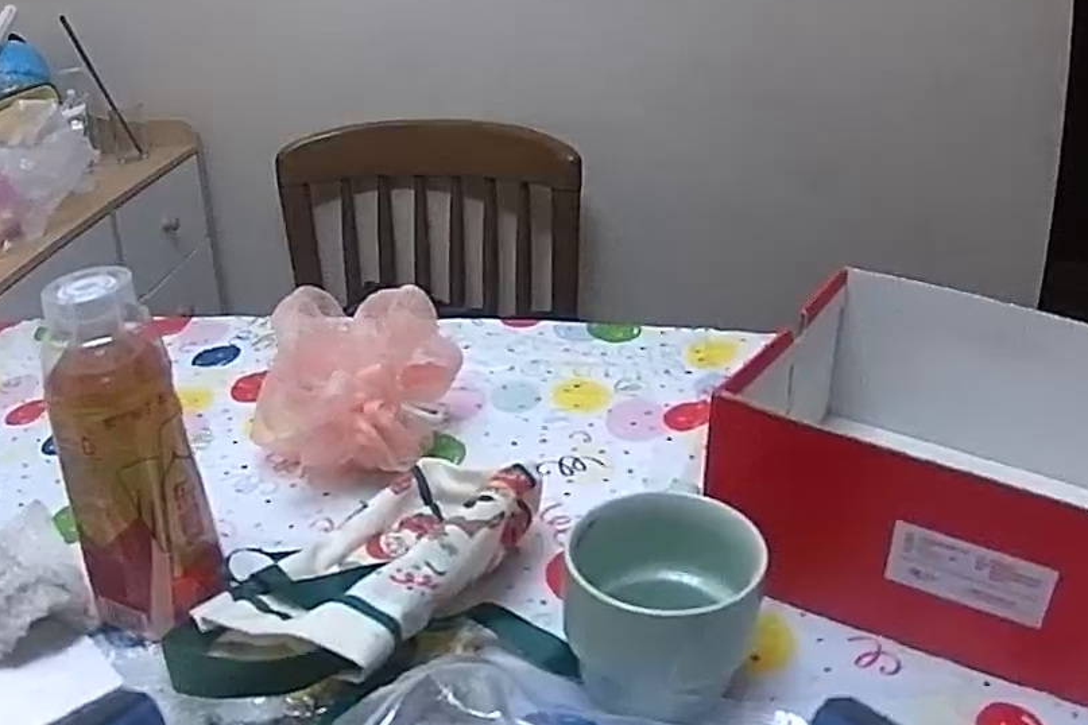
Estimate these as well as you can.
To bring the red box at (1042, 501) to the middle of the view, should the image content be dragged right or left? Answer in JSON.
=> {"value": "left"}
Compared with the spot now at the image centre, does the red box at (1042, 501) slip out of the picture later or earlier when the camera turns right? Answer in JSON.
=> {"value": "later"}
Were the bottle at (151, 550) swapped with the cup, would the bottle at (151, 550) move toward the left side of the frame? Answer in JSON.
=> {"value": "no"}
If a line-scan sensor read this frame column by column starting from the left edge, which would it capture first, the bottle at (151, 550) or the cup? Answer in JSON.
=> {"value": "the bottle"}
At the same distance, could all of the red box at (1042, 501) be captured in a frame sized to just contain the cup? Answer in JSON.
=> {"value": "no"}
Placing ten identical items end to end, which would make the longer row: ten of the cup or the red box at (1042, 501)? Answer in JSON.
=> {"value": "the red box"}
